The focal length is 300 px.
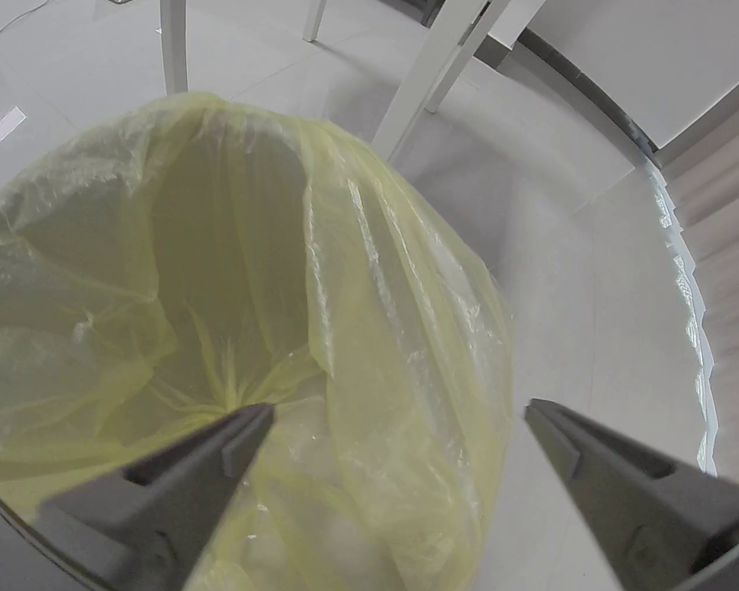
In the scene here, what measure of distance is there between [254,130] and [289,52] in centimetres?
58.9

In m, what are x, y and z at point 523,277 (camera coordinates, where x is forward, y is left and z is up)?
(0.485, -0.267, 0.028)

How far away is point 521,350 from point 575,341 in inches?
5.73

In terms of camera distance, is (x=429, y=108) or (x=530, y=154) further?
(x=530, y=154)

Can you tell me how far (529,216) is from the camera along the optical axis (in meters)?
0.56

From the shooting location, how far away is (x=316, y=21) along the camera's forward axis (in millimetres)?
498

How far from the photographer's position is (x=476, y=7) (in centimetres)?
15.0

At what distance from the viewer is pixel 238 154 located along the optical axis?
0.13 metres

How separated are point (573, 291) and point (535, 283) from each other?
0.11m

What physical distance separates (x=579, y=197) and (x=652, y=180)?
107.8 cm

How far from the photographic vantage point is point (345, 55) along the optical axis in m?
0.56

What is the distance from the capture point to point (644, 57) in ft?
2.79

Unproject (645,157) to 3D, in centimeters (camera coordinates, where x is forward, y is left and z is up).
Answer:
(125.6, -166.6, 79.1)

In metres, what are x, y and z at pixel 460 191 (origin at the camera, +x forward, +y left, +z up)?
(0.508, -0.164, 0.186)

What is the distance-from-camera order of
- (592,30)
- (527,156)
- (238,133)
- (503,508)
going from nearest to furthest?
(238,133) → (503,508) → (527,156) → (592,30)

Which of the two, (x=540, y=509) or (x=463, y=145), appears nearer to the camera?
(x=540, y=509)

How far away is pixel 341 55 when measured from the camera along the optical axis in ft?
1.81

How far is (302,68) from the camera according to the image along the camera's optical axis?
49.7cm

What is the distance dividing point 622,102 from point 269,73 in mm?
1818

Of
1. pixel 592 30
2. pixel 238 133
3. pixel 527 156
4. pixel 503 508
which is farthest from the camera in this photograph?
pixel 592 30

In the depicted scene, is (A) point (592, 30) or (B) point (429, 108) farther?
(A) point (592, 30)

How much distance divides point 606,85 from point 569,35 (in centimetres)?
35.0

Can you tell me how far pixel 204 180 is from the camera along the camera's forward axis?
0.13 metres
